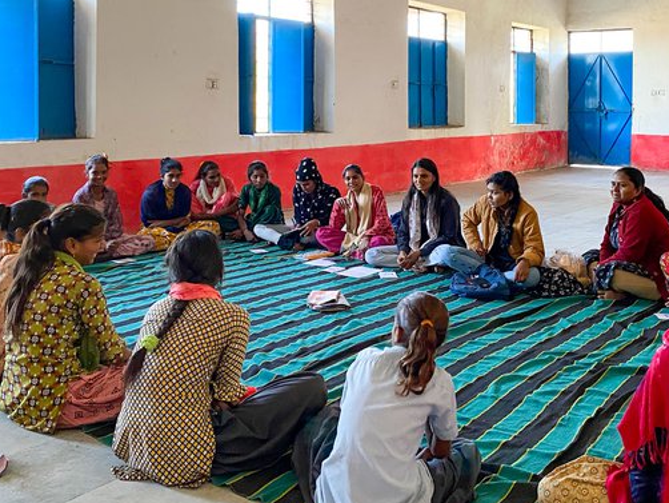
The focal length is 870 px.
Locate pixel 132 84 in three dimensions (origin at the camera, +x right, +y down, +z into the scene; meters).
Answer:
(-1.90, -1.57, 8.32)

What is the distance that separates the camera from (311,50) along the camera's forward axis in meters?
10.8

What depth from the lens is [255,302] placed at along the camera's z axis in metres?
5.56

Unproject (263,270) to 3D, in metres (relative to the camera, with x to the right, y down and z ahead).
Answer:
(-0.54, 0.14, 6.65)

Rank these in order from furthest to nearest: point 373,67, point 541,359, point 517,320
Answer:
point 373,67 > point 517,320 > point 541,359

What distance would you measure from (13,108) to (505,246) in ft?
14.5

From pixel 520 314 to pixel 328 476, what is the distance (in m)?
2.91

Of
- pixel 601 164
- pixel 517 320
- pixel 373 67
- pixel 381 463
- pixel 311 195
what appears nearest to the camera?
pixel 381 463

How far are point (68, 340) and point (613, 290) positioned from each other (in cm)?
355

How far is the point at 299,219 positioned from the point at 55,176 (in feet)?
7.10

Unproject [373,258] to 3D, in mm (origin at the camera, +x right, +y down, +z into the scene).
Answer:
(302, 52, 6654)

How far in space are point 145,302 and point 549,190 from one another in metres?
8.41

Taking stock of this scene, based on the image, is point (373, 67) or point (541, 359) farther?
point (373, 67)

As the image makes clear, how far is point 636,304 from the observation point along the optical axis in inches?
213

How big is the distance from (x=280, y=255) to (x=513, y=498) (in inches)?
184

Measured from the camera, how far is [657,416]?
7.23ft

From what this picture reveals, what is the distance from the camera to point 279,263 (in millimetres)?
6909

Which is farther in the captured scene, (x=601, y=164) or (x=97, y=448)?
(x=601, y=164)

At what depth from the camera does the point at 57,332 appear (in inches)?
130

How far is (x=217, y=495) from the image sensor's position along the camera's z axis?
9.30 ft

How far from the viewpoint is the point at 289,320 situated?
16.7 ft

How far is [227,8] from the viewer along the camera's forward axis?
30.2ft

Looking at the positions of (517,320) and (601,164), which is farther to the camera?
(601,164)
